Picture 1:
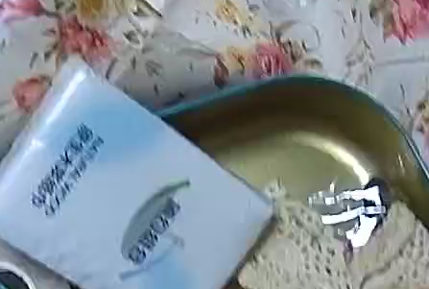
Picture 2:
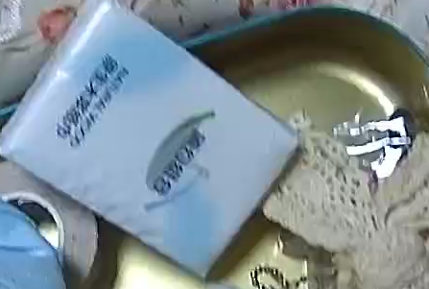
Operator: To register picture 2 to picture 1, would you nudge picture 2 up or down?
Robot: down
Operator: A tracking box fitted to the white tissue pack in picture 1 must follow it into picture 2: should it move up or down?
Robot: up
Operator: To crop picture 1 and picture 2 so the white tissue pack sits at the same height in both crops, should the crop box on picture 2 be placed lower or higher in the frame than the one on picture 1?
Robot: higher
